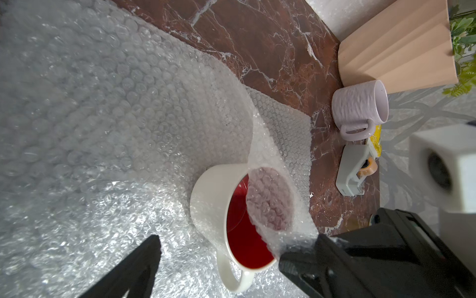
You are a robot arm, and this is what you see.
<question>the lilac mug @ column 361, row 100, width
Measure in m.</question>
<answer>0.129 metres</answer>
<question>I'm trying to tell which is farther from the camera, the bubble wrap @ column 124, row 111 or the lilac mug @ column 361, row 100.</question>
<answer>the lilac mug</answer>
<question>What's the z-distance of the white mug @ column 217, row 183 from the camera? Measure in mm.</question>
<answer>151 millimetres</answer>
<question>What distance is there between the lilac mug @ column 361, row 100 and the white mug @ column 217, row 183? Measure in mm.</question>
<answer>365 millimetres</answer>
